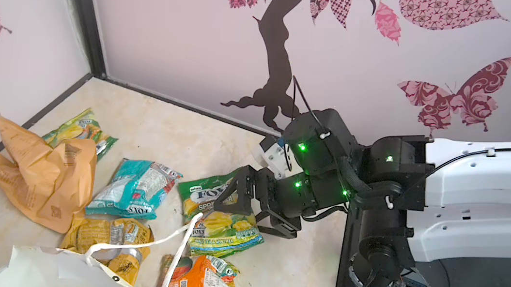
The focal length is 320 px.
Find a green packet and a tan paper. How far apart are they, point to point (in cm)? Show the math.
Green packet: pixel (226, 234), depth ≈ 56.4 cm
Tan paper: pixel (46, 184), depth ≈ 56.7 cm
Difference in the image plane ≈ 32.6 cm
Depth difference = 56.7 - 56.4 = 0.3 cm
Distance = √(difference in the image plane² + depth difference²) = √(32.6² + 0.3²) = 32.6 cm
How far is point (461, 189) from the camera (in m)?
0.340
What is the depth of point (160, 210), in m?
0.617
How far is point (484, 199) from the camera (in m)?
0.336
